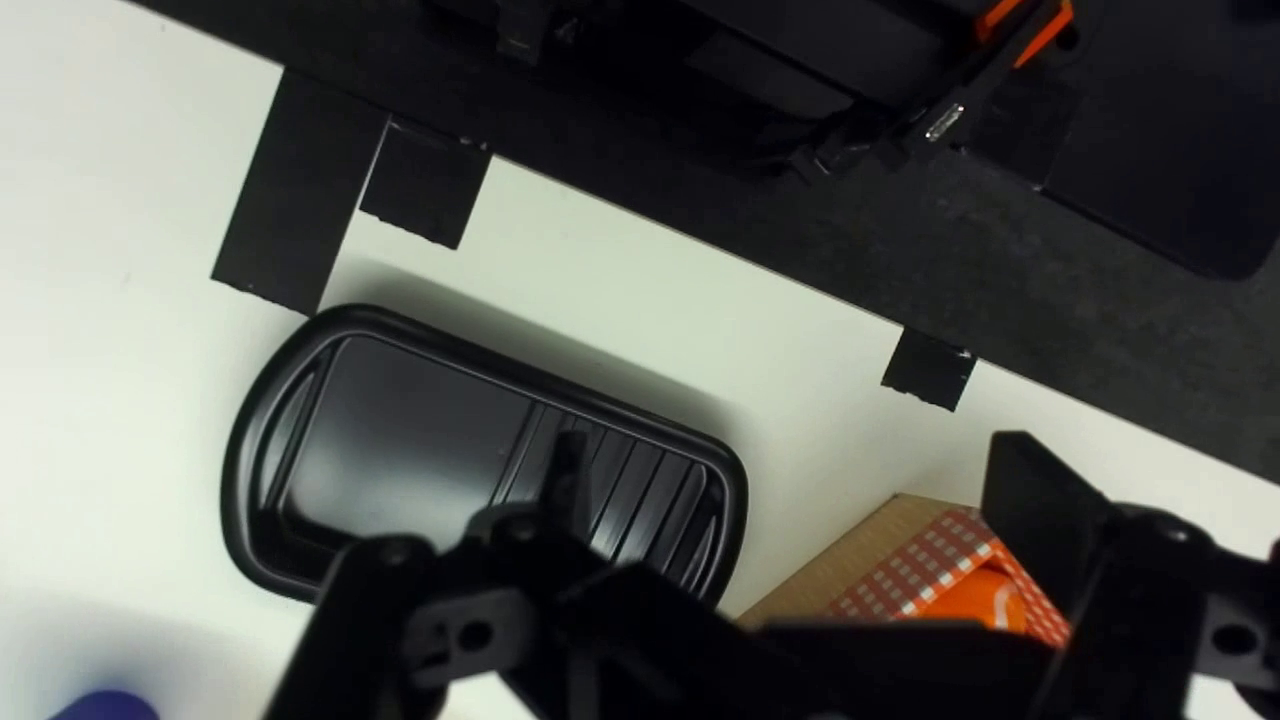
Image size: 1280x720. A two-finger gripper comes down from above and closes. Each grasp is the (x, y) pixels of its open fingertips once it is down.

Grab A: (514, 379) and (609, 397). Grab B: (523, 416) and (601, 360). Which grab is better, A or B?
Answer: B

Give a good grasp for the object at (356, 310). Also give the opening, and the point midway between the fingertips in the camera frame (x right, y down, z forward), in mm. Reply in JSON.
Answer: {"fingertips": [[499, 407], [500, 319]], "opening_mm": 46, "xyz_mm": [-73, 1, 373]}

